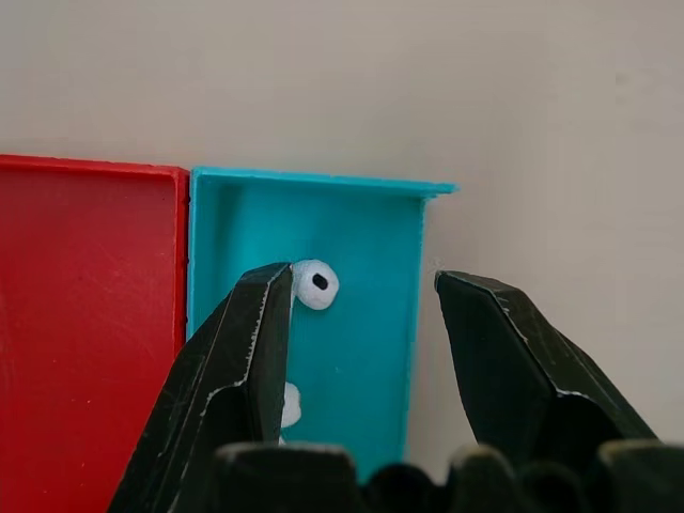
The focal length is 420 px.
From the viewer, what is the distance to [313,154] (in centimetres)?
13.8

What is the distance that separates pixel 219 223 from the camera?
13.3cm

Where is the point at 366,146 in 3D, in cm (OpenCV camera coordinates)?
(1.0, -3.6, 14.0)

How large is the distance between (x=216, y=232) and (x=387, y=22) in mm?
88

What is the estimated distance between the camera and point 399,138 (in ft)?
0.460

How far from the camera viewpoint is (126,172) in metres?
0.122

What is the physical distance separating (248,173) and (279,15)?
0.056 m

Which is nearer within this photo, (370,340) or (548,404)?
(548,404)

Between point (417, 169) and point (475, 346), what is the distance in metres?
0.076

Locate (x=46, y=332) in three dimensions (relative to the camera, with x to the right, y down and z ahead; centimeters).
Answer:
(-9.2, 2.5, 13.3)

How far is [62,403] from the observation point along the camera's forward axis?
0.136 metres

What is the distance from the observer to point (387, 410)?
146 millimetres

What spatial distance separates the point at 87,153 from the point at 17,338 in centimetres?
6.3

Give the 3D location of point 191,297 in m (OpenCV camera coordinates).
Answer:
(-0.041, 0.012, 0.120)

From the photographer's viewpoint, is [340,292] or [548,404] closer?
[548,404]

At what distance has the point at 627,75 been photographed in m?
0.149

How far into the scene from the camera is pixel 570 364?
6.3cm

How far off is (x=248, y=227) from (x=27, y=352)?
8.1 centimetres

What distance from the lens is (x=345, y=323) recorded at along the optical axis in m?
0.142

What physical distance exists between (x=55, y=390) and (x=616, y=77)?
22.0 centimetres
